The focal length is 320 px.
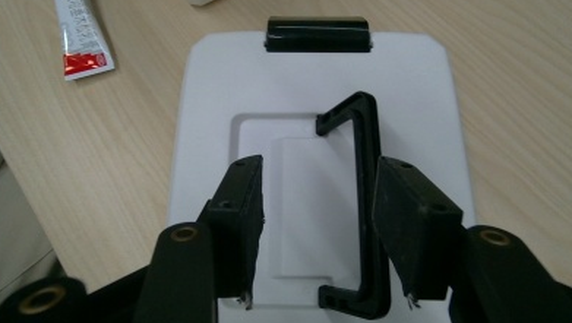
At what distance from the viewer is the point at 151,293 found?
54mm

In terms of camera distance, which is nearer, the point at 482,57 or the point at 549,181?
the point at 549,181

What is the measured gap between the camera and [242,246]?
74 mm

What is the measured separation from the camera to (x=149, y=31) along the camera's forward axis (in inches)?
9.59

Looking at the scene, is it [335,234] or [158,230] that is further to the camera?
[158,230]

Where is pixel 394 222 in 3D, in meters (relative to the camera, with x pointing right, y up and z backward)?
(0.029, -0.016, -0.085)

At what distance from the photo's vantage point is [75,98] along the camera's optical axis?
22.9 cm

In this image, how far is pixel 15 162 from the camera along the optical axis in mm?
216

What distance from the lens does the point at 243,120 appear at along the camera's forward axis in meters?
0.198

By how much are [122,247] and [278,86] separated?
142 millimetres

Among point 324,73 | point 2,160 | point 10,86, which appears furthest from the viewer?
point 2,160

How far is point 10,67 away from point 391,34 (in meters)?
0.278

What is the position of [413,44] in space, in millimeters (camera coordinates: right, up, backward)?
(84, 77, -208)

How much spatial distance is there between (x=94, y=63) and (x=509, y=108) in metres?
0.300

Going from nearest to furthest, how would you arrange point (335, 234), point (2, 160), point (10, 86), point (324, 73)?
point (335, 234)
point (324, 73)
point (10, 86)
point (2, 160)

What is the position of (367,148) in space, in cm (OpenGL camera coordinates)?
(3.5, 0.6, -13.4)

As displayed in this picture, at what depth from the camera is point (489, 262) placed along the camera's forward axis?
2.36 inches

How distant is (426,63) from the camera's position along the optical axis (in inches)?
8.03

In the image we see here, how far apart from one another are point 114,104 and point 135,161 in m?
0.047

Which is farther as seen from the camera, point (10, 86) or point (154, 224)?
point (10, 86)

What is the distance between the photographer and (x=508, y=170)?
8.32 inches

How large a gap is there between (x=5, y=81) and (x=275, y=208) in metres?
0.225

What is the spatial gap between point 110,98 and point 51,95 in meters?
0.043
